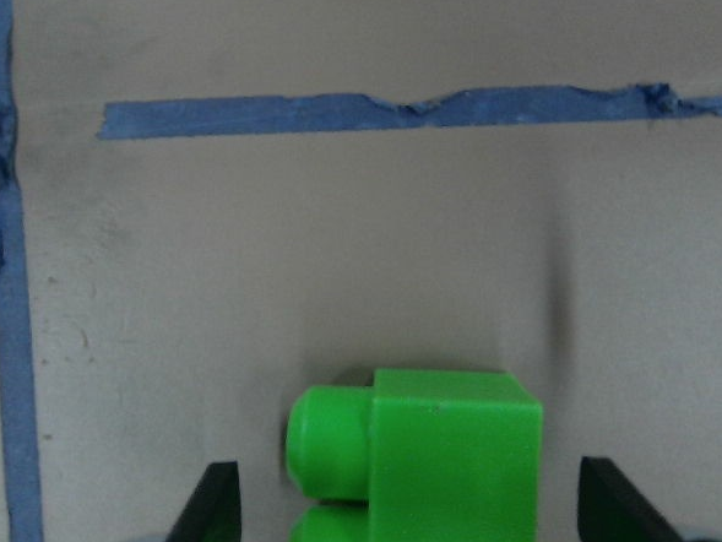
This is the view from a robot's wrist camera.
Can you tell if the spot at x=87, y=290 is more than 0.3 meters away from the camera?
no

